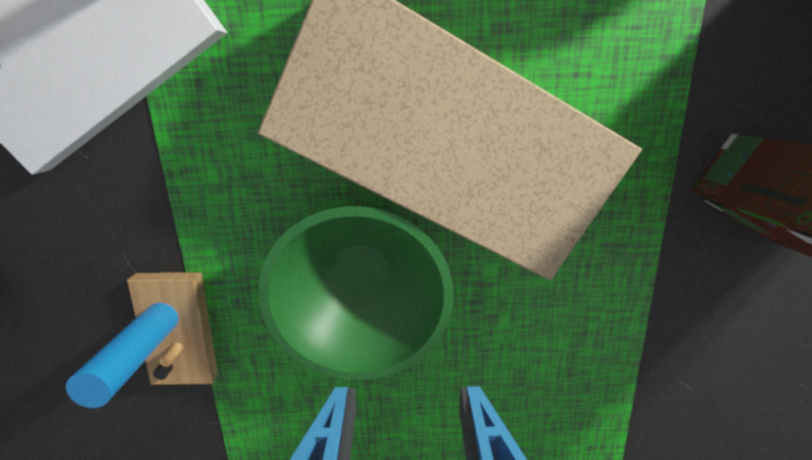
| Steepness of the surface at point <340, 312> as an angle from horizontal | 43 degrees |
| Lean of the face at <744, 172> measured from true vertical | 0 degrees |
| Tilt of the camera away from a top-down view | 19 degrees |
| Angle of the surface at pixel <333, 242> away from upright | 47 degrees |
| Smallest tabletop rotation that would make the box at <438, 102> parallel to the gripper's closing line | 28 degrees |
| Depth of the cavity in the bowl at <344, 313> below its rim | 0.03 m |
